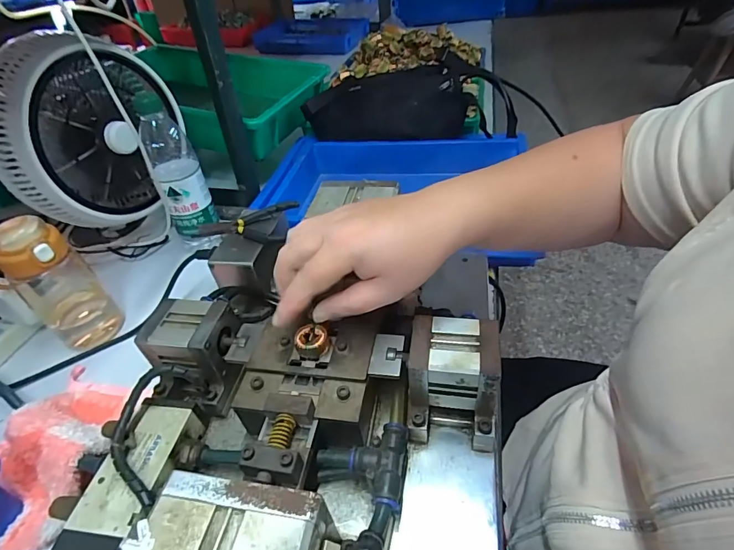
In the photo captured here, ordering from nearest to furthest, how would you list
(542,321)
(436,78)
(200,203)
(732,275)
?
(732,275), (200,203), (436,78), (542,321)

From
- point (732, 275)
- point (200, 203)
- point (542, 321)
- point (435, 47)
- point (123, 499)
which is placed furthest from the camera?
point (542, 321)

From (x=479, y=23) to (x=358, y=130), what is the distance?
1.309m

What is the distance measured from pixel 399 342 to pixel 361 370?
4.3 cm

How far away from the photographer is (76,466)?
1.102ft

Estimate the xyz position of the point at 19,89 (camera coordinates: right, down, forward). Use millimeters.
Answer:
(-386, -206, 458)

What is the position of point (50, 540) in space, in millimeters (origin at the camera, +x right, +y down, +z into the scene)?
(-266, 223, 346)

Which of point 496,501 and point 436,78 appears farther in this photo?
point 436,78

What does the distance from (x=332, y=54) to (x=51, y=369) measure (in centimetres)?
128.1

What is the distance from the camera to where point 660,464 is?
0.199 metres

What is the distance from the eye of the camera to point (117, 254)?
62.7cm

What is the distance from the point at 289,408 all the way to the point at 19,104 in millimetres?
465

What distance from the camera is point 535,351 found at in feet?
4.236

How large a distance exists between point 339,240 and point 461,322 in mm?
119

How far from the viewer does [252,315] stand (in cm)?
45.0

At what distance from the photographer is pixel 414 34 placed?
1024 mm

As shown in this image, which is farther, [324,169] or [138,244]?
[324,169]

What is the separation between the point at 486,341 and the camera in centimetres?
31.0

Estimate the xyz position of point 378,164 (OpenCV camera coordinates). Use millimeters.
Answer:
(20, -198, 735)

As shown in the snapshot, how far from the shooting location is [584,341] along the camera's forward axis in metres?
1.296

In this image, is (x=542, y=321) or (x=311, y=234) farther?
(x=542, y=321)

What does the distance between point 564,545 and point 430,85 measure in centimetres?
66.1

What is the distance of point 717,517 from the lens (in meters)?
0.170
